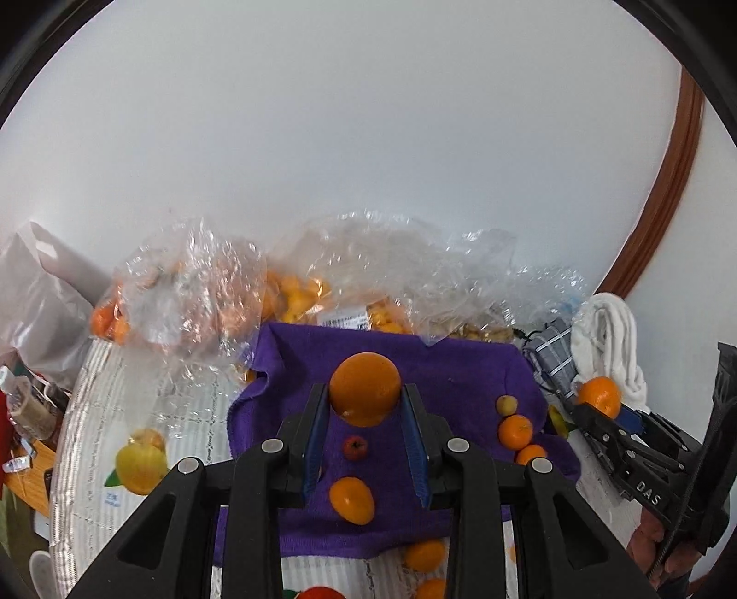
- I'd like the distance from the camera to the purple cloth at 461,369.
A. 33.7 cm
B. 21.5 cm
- A.
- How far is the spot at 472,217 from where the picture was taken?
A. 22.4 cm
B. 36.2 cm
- B.
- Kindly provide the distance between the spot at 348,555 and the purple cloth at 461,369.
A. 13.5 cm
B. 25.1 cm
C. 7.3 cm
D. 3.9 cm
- B.
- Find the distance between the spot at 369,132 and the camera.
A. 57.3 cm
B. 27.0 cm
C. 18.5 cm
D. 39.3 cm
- B.
